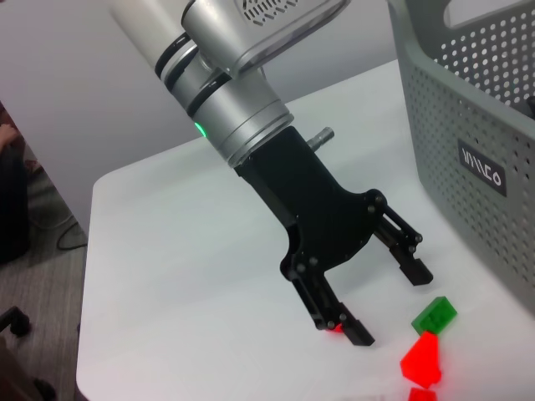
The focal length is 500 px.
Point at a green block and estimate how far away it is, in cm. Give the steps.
Location: (439, 313)
Edge pixels: (419, 334), (449, 303)
Span in the image = √((449 - 419)² + (334 - 303)²) = 43 px
Physical span ≈ 3.3 cm
Distance from the camera = focal length × physical span / span in the image = 500 × 3.3 / 43 = 38.4 cm
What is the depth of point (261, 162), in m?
0.324
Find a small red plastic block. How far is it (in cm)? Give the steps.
Location: (420, 368)
Edge pixels: (412, 380), (438, 348)
Span in the image = √((438 - 412)² + (380 - 348)²) = 41 px
Physical span ≈ 2.8 cm
Distance from the camera = focal length × physical span / span in the image = 500 × 2.8 / 41 = 34.1 cm
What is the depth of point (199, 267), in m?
0.506
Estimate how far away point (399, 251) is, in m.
0.384
